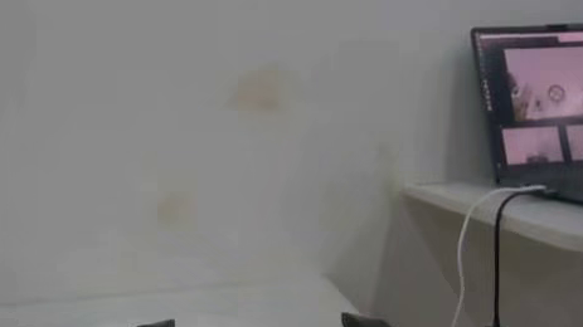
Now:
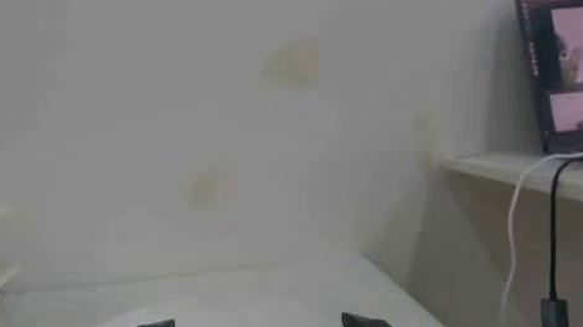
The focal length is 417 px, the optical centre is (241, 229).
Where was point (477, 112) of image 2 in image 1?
[437, 142]
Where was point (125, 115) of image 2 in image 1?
[93, 133]
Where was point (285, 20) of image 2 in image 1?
[253, 48]
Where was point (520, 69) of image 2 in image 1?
[477, 103]
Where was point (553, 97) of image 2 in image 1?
[505, 131]
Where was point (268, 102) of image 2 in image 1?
[236, 126]
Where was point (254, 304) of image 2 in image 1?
[214, 326]
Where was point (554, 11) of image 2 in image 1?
[507, 51]
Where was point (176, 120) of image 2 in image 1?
[144, 140]
